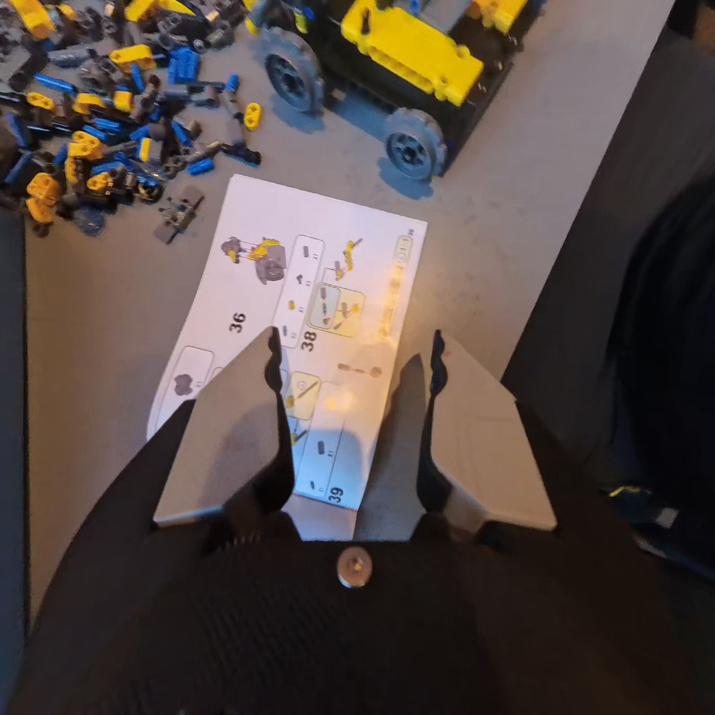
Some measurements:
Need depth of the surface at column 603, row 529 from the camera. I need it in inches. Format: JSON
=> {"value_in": 2.3}
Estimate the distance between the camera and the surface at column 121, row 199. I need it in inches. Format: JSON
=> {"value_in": 7.3}
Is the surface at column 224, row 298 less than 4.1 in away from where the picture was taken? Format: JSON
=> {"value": false}
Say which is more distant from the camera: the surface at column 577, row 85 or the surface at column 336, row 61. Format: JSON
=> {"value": "surface at column 577, row 85"}
